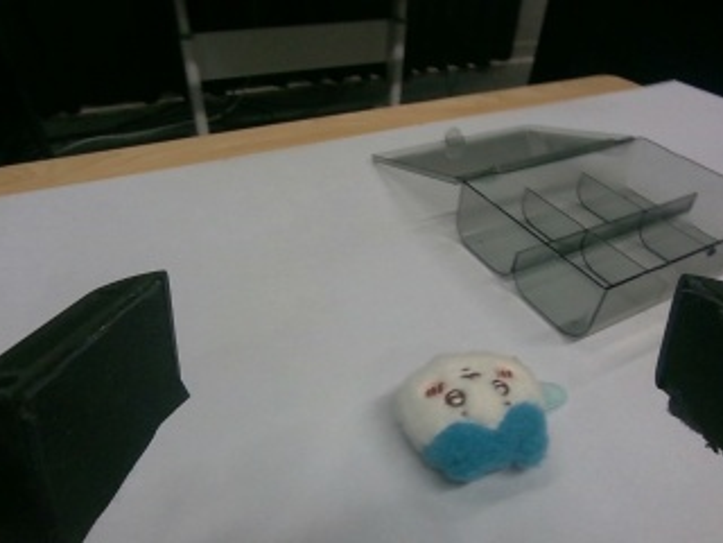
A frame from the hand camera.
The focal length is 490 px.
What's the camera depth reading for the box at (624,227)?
Approx. 34.2 cm

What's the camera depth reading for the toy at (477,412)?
Approx. 20.2 cm

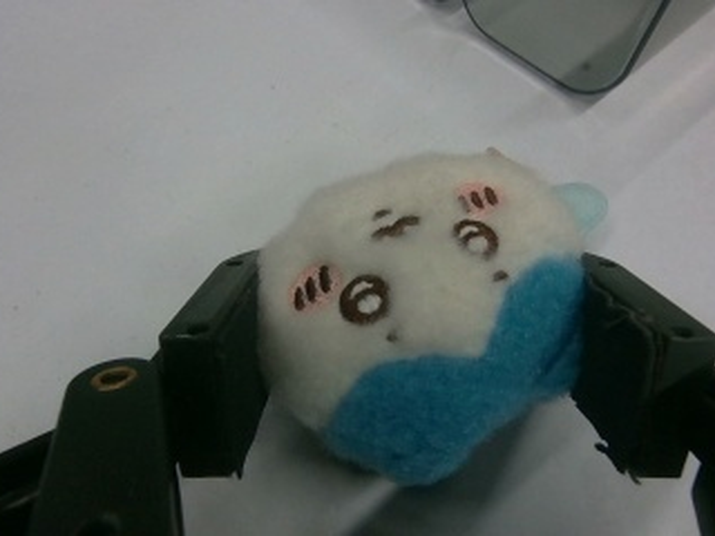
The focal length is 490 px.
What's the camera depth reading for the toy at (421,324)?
Approx. 6.9 cm

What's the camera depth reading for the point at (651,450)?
Approx. 6.8 cm

